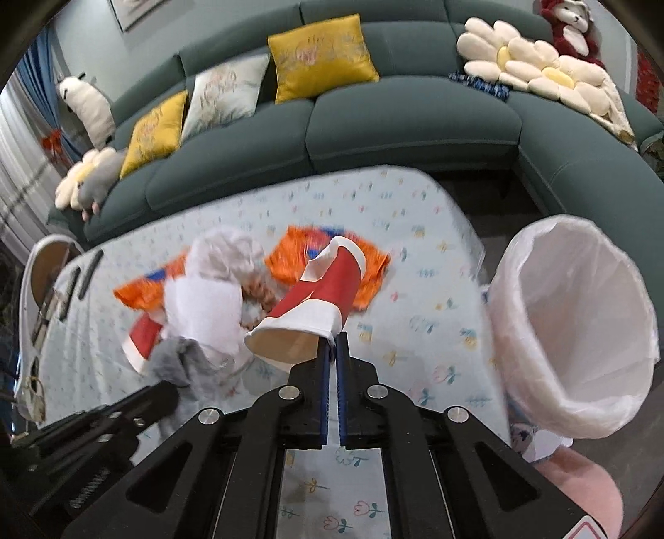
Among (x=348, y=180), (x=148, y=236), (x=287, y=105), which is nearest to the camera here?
(x=348, y=180)

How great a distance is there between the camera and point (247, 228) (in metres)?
0.363

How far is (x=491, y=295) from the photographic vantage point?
8.86 inches

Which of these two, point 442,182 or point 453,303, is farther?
point 442,182

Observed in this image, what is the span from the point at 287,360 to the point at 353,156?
685mm

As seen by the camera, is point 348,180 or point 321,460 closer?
point 321,460

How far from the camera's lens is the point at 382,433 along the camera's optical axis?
6.7cm

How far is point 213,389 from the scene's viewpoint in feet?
0.451

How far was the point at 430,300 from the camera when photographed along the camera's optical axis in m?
0.237

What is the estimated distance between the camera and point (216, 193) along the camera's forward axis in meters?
0.794

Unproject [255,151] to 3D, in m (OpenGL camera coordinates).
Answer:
(-0.247, 0.400, -0.712)

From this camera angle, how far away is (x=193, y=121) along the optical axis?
0.865 m

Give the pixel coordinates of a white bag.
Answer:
(577, 328)

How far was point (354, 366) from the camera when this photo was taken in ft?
0.316

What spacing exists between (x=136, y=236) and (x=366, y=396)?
2.027ft

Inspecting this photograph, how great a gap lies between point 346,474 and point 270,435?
0.521 feet

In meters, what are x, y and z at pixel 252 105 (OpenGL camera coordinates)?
(-0.327, 0.697, -0.824)

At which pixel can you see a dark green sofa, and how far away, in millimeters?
(374, 125), 634 millimeters

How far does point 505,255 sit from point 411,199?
0.151 meters

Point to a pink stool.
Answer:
[581,481]
